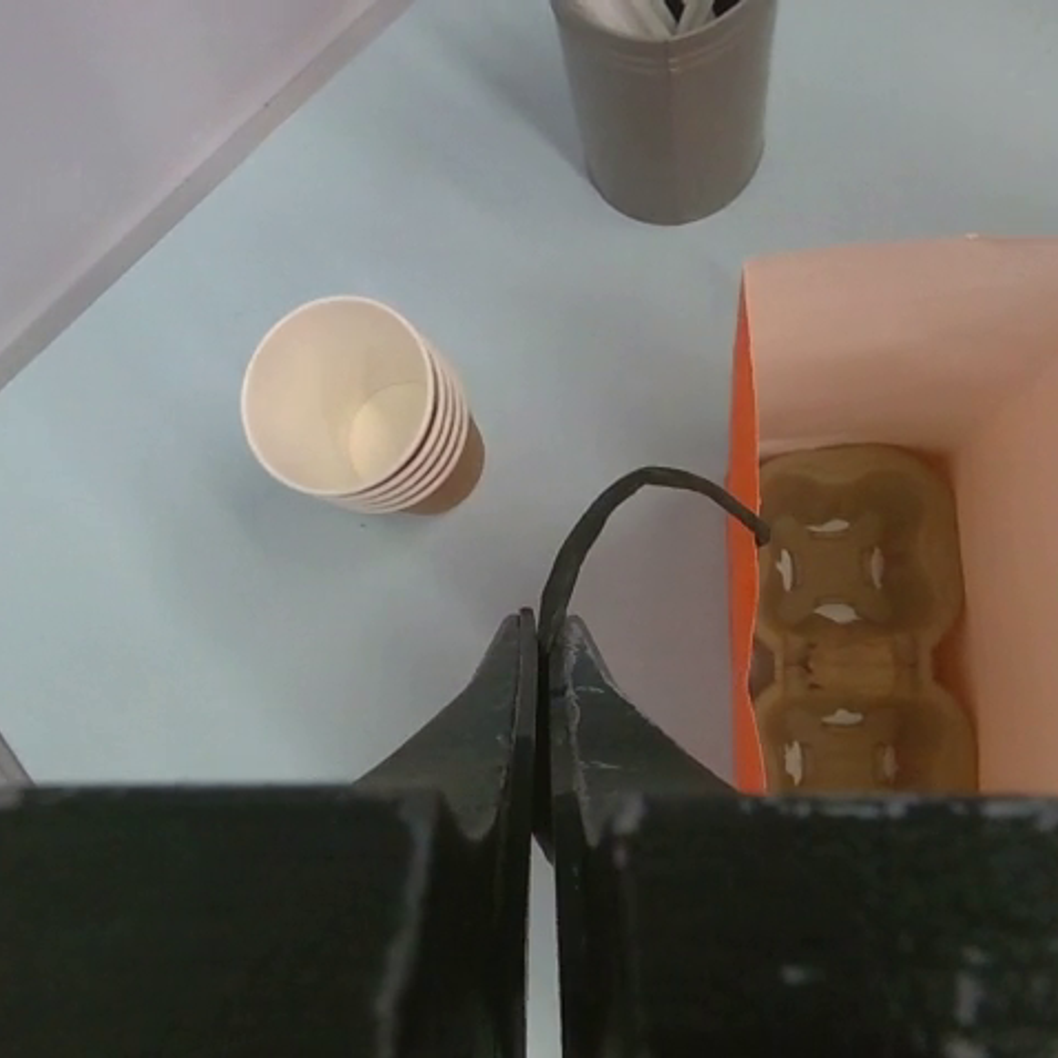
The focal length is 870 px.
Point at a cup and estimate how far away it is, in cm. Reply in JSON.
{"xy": [357, 419], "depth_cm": 45.8}
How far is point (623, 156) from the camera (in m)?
0.450
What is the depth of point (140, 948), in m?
0.031
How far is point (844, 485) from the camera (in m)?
0.441
